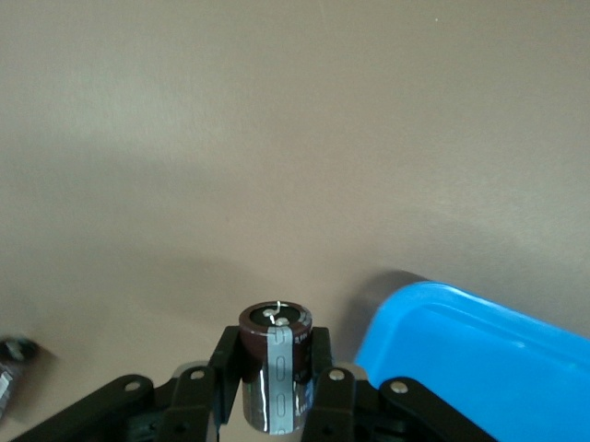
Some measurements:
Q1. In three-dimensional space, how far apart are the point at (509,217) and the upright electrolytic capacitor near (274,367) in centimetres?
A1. 19.8 cm

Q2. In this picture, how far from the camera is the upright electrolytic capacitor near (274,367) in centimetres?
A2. Approximately 13.7 cm.

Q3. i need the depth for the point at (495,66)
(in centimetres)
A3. The point at (495,66) sits about 23.8 cm away.

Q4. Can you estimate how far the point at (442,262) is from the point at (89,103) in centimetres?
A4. Roughly 27.3 cm.

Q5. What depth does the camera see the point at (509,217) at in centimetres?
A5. Estimated at 24.5 cm.

